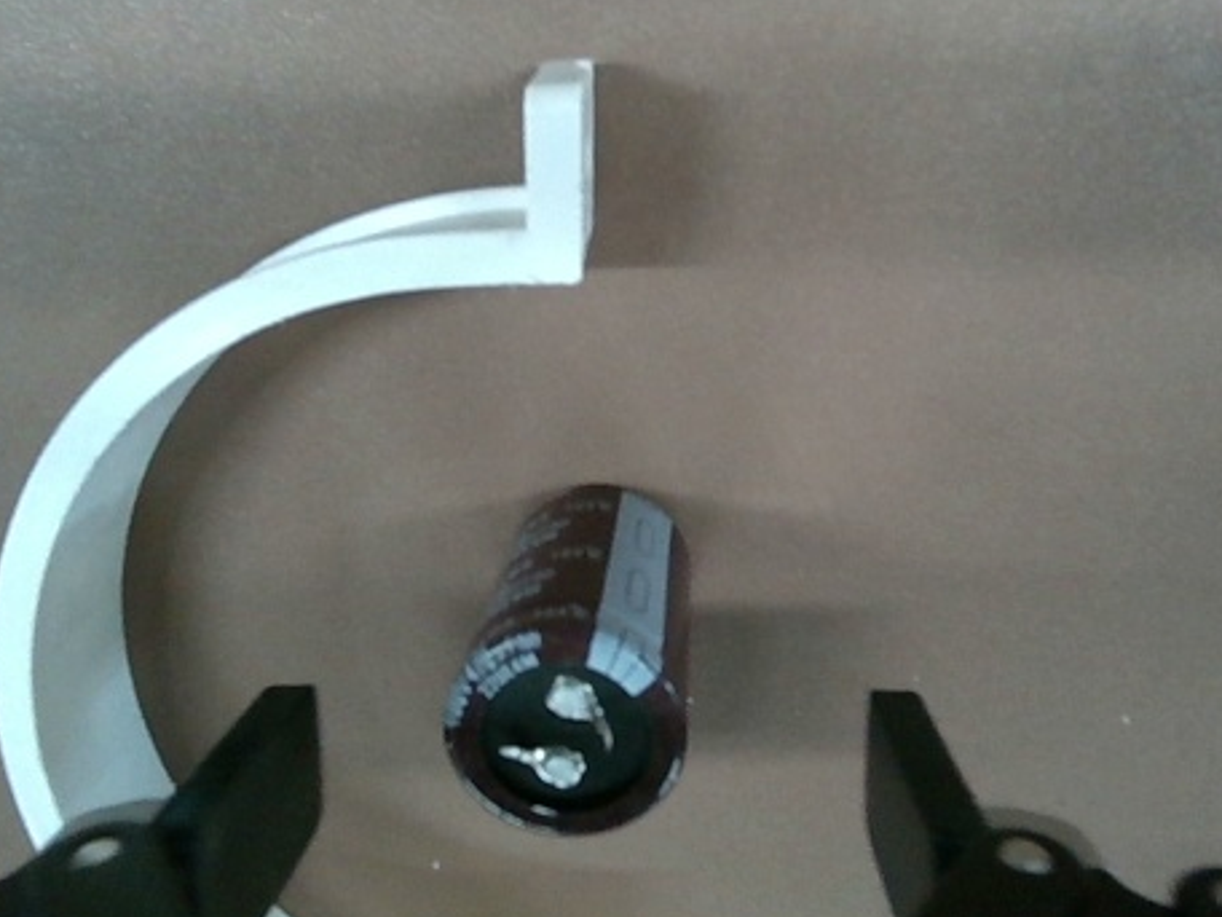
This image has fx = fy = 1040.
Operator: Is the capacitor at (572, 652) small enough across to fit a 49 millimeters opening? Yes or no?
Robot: Yes.
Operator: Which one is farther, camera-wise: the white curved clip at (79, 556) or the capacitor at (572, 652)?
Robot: My answer is the white curved clip.
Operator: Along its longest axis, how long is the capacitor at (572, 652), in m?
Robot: That's around 0.050 meters.
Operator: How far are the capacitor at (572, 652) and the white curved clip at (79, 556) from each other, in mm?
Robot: I'd say 82 millimeters.
